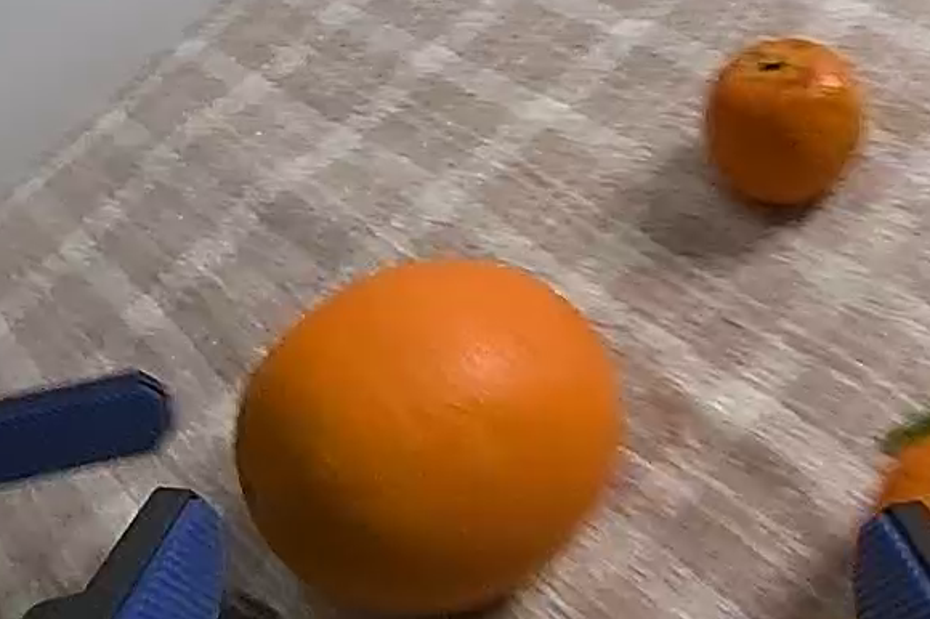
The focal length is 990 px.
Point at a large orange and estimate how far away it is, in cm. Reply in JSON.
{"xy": [428, 435], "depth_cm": 15.5}
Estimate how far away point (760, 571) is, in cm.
18.3
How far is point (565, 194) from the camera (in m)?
0.253
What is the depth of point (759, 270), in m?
0.225
